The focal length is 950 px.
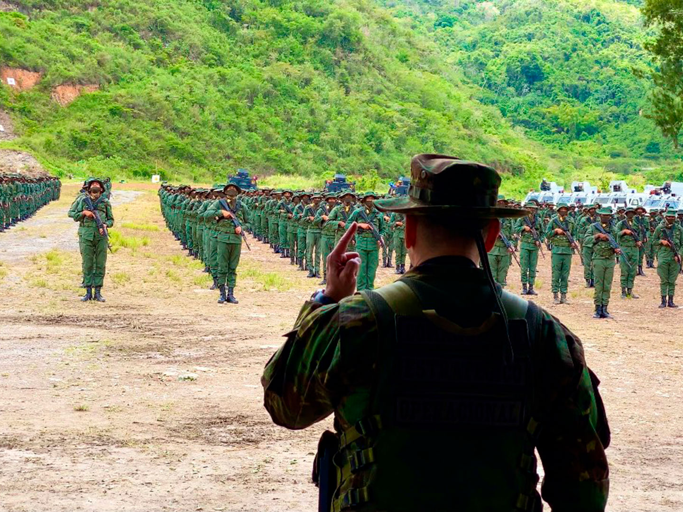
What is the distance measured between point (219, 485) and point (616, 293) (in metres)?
16.3

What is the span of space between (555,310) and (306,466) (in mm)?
11106

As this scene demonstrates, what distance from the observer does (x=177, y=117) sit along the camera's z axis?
77.3 metres

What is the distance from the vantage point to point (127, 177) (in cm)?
7110

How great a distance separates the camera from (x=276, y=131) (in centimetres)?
7978

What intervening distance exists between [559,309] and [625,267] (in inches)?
139

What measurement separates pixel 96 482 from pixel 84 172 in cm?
6678

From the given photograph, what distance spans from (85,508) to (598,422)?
3.90m

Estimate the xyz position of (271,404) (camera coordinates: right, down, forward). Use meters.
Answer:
(-0.19, 0.40, 2.55)

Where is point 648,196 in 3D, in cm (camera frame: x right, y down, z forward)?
(1340, -260, 4119)

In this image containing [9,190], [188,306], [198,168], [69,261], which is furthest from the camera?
[198,168]

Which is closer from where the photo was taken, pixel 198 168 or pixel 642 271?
pixel 642 271

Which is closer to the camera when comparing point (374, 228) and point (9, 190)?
point (374, 228)

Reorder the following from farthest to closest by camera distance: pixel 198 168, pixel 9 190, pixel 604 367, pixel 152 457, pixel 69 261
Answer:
pixel 198 168 → pixel 9 190 → pixel 69 261 → pixel 604 367 → pixel 152 457

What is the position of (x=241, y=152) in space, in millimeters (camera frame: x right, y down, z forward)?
(-7822, -8092, 75038)

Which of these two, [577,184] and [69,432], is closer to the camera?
[69,432]

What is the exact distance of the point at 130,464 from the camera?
6.49 meters

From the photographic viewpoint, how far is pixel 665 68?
111ft

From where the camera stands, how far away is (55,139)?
2786 inches

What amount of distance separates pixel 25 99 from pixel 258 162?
18.8 meters

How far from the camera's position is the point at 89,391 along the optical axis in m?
8.80

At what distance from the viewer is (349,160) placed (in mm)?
77769

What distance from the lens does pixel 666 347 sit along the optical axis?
42.7 feet
